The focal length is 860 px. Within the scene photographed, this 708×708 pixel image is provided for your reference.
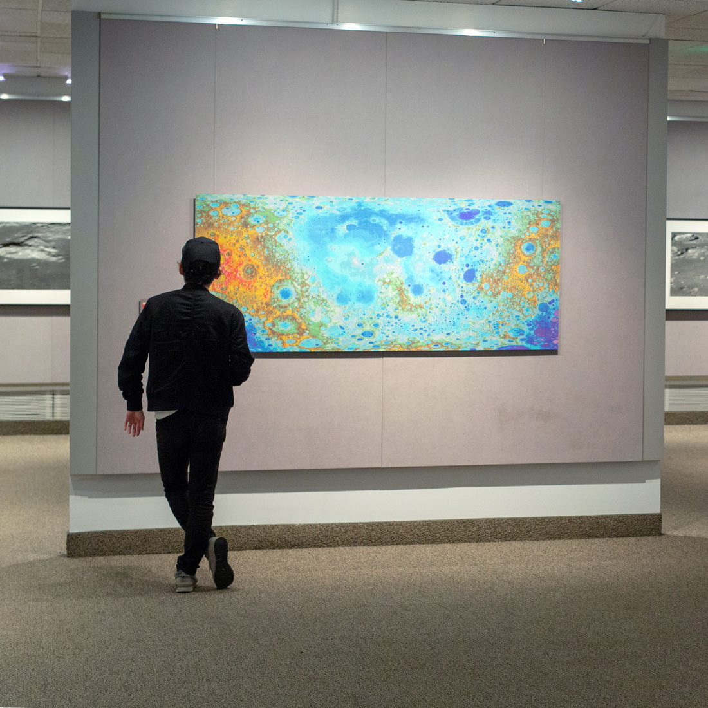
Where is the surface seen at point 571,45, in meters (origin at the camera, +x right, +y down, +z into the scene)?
(1.30, -1.84, 5.13)

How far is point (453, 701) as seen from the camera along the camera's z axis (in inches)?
116

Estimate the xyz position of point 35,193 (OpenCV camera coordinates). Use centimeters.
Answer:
(-353, -178, 952)

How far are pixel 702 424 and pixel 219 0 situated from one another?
8365 millimetres

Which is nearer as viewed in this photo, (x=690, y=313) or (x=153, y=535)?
(x=153, y=535)

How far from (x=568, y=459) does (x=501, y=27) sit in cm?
261

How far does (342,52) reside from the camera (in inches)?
193

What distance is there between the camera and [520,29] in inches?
201

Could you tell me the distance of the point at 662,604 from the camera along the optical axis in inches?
157

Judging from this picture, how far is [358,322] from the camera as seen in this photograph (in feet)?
16.3

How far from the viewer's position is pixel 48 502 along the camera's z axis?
20.1 feet

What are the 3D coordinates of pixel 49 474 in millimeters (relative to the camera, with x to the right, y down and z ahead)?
(-2536, 1006, 7164)

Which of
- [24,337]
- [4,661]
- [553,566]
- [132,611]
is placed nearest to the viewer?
[4,661]

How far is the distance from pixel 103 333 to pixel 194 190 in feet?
3.10

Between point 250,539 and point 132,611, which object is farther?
point 250,539

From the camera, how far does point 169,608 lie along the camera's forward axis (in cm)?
391

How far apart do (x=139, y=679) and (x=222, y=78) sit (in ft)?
10.5

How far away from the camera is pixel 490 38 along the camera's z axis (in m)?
5.07

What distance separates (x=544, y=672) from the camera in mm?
3197

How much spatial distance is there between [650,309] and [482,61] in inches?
71.5

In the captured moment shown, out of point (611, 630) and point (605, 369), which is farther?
point (605, 369)

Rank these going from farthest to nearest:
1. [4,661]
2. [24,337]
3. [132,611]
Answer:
1. [24,337]
2. [132,611]
3. [4,661]

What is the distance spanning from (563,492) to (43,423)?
6.38m
